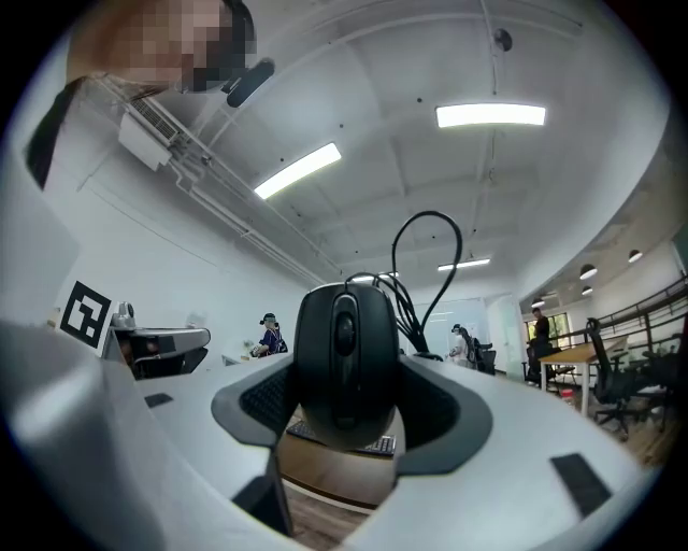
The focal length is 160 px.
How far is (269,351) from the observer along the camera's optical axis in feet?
6.848

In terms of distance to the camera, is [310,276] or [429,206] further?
[310,276]

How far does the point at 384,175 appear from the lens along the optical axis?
249.2 cm

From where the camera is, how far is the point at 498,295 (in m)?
3.421

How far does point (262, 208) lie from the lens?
9.631 feet

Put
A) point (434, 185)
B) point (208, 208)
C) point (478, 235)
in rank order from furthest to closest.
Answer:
point (478, 235)
point (434, 185)
point (208, 208)

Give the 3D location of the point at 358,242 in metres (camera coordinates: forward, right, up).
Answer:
(4.260, 0.299, 0.886)

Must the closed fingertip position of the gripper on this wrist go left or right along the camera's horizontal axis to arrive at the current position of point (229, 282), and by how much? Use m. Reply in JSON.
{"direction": "left", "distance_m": 2.101}

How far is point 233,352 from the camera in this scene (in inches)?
91.87

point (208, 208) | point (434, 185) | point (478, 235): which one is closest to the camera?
point (208, 208)

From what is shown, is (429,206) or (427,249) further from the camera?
(427,249)

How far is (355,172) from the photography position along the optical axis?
2465 millimetres

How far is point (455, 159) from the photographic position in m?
2.013

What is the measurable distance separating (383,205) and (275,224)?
237.8 cm

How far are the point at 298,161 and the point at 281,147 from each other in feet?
3.461

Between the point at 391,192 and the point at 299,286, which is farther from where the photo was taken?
the point at 299,286

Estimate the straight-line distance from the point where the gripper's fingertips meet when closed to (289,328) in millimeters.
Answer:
3970

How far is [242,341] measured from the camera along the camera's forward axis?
253.3 centimetres

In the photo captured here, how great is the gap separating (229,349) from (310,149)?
3485 millimetres

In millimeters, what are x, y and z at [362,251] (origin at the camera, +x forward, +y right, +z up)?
(4593, 445, 706)

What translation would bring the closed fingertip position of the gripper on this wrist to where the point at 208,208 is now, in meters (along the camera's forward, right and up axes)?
(1.780, -2.077, 1.067)

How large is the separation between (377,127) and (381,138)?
174 mm

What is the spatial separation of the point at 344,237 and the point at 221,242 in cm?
274.1

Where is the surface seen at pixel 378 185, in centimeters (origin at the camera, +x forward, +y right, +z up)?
(268.9, 57.2, 163.4)

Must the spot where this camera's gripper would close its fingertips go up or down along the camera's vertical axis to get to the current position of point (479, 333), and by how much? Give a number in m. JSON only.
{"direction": "down", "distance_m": 1.381}

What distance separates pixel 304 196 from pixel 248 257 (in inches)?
65.55

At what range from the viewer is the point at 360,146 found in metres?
2.028
